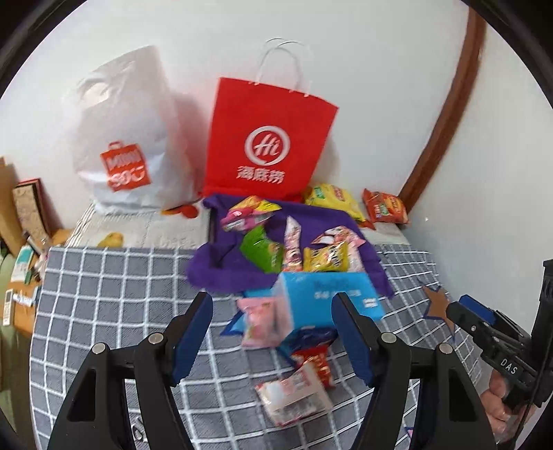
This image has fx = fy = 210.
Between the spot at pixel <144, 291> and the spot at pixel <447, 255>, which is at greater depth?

the spot at pixel <447, 255>

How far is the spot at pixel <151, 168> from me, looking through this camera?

31.5 centimetres

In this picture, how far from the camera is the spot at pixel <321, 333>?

24.9 centimetres

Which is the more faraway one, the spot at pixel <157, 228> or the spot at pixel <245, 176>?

the spot at pixel <245, 176>

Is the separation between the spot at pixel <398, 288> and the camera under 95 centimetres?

yes

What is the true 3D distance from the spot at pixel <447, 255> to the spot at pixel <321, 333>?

60.1 centimetres

